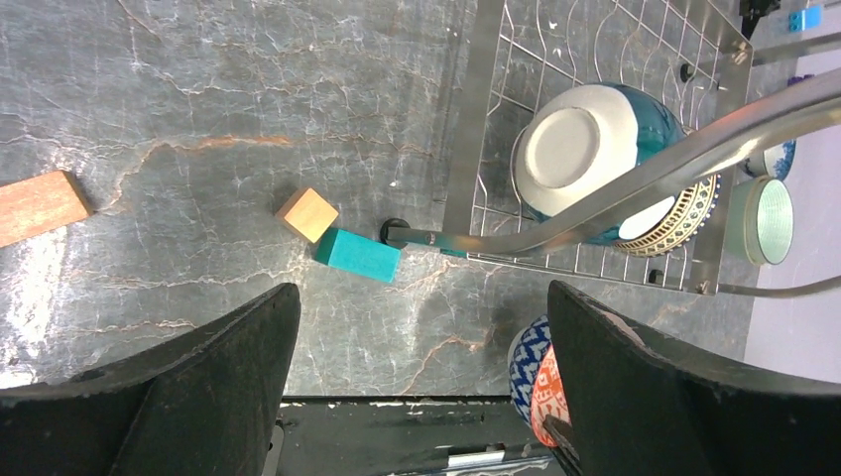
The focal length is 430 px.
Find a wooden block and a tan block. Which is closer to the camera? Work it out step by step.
Wooden block: at (40, 207), depth ≈ 19.3 cm
Tan block: at (308, 214), depth ≈ 26.1 cm
Depths: 19.3 < 26.1
Answer: wooden block
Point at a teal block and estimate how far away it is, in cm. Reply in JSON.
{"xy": [359, 255], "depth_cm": 28.3}
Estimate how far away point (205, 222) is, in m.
0.253
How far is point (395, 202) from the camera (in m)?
0.322
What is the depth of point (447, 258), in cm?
35.4
